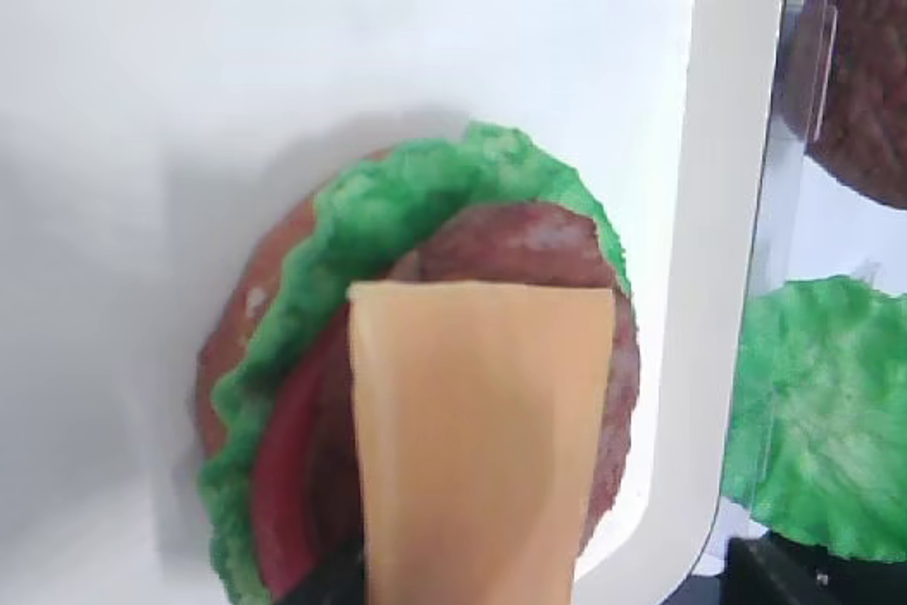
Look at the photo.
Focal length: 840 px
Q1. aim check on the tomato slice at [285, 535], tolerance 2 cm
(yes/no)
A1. no

